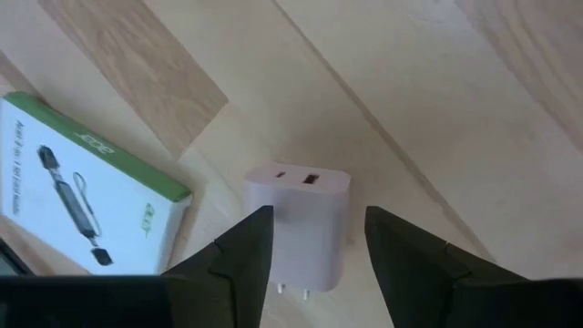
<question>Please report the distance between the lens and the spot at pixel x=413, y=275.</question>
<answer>The depth is 0.072 metres.</answer>
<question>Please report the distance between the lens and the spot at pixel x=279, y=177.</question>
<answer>The depth is 0.126 metres.</answer>
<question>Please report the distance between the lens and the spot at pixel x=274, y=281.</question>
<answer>The depth is 0.129 metres.</answer>
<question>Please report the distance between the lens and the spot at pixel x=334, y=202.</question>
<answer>The depth is 0.114 metres.</answer>
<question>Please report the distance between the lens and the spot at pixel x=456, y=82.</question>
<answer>The depth is 0.106 metres.</answer>
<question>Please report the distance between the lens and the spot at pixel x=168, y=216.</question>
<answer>The depth is 0.150 metres.</answer>
